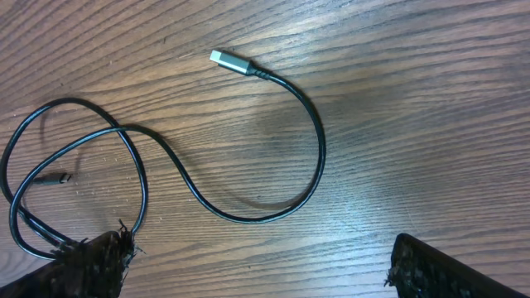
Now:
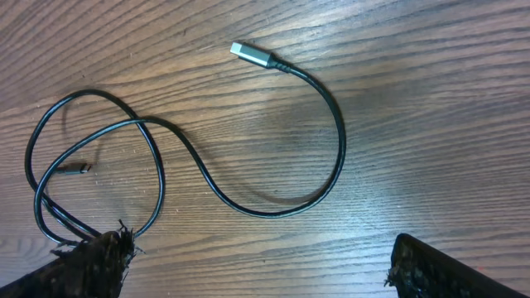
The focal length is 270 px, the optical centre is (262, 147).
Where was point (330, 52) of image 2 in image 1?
[308, 59]
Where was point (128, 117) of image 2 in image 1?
[109, 125]
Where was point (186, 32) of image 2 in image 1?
[166, 40]
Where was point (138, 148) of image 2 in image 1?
[120, 156]
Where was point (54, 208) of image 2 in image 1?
[31, 220]
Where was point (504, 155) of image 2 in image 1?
[474, 156]
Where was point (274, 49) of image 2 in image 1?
[253, 56]
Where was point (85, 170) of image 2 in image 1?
[65, 179]
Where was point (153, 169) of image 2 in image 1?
[135, 177]
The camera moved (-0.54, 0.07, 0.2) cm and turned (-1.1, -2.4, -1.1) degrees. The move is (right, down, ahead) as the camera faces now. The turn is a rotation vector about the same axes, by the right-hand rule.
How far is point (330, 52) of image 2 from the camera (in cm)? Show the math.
In image 1: (308, 59)
Lens distortion: small
With the camera's turn undone = (308, 59) rotated by (1.1, 2.4, 1.1) degrees = (322, 54)
Shift in x = 322 - 330 = -8 px, too small to triangulate
Depth ≈ 17.4 cm
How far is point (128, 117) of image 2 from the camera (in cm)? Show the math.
In image 1: (109, 125)
Lens distortion: small
With the camera's turn undone = (109, 125) rotated by (1.1, 2.4, 1.1) degrees = (124, 118)
Shift in x = 124 - 128 = -4 px, too small to triangulate
Depth ≈ 24.1 cm
